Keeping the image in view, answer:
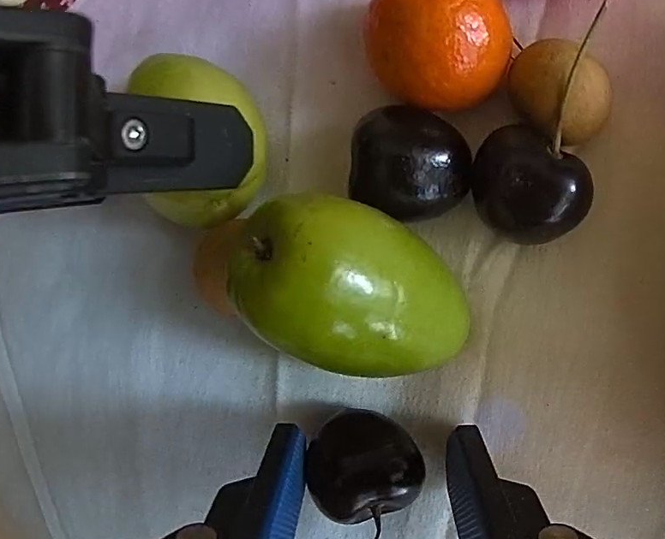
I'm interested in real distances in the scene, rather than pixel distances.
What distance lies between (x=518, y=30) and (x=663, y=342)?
8.1 cm

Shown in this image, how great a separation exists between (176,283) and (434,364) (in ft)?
0.234

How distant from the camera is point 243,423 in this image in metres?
0.129

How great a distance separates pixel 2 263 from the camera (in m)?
0.159

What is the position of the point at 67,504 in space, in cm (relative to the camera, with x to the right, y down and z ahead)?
(-9.0, 7.6, 14.6)

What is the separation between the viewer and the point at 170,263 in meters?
0.138

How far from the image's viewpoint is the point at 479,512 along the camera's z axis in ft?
0.269

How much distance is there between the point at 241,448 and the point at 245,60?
102mm

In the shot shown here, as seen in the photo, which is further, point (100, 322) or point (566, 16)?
point (100, 322)

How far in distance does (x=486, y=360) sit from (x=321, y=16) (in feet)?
0.314

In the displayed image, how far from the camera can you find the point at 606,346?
0.103m

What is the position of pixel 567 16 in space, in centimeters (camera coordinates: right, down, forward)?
(5.6, -6.3, 10.9)

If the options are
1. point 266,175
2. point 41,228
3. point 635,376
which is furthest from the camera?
point 41,228

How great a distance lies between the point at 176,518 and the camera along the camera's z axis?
0.436ft

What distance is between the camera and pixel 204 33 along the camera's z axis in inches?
5.43

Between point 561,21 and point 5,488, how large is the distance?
231 millimetres

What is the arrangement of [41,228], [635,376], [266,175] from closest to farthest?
[635,376] → [266,175] → [41,228]

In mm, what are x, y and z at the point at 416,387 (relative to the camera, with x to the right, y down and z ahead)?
(19, 27, 116)

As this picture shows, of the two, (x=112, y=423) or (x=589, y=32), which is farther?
(x=112, y=423)

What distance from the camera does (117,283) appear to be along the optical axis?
14.2 centimetres

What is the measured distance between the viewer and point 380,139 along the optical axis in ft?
0.364

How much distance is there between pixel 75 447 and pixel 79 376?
0.023 m

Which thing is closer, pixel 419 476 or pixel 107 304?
pixel 419 476
